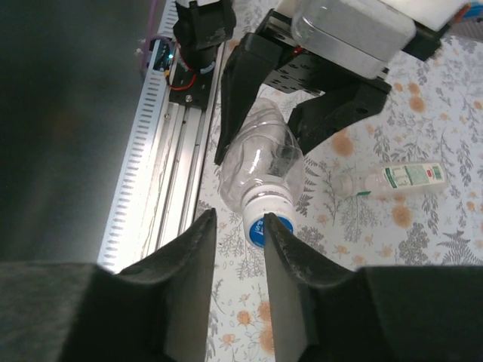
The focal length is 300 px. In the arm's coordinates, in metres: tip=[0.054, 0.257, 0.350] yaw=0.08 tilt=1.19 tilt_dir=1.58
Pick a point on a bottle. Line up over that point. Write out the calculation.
Bottle: pixel (262, 173)
Going straight down, the gripper lands at: (200, 258)
Offset right in the picture ≈ 0.019 m
Offset up in the picture ≈ 0.033 m
Picture right, in the arm's axes = (cos(yaw), sin(yaw)) = (cos(0.08), sin(0.08)) = (0.997, 0.080)
Picture up, in the arm's axes = (-sin(yaw), cos(yaw)) = (-0.080, 0.997)
Move = offset right * picture right + offset up * picture up = 0.019 * (0.997, 0.080) + 0.033 * (-0.080, 0.997) = (0.016, 0.034) m
Goal = tip + move = (0.054, 0.257) + (0.016, 0.034) = (0.070, 0.291) m
Distance to move = sqrt(0.016^2 + 0.034^2) = 0.038 m
Already lined up (within 0.02 m)? 0.038 >= 0.02, so no
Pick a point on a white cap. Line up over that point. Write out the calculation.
White cap: pixel (266, 199)
Going straight down, the gripper lands at: (200, 258)
Offset right in the picture ≈ 0.017 m
Offset up in the picture ≈ 0.013 m
Picture right, in the arm's axes = (cos(yaw), sin(yaw)) = (cos(0.08), sin(0.08)) = (0.997, 0.080)
Picture up, in the arm's axes = (-sin(yaw), cos(yaw)) = (-0.080, 0.997)
Move = offset right * picture right + offset up * picture up = 0.017 * (0.997, 0.080) + 0.013 * (-0.080, 0.997) = (0.016, 0.014) m
Goal = tip + move = (0.054, 0.257) + (0.016, 0.014) = (0.070, 0.271) m
Distance to move = sqrt(0.016^2 + 0.014^2) = 0.021 m
Already lined up (within 0.02 m)? 0.021 >= 0.02, so no
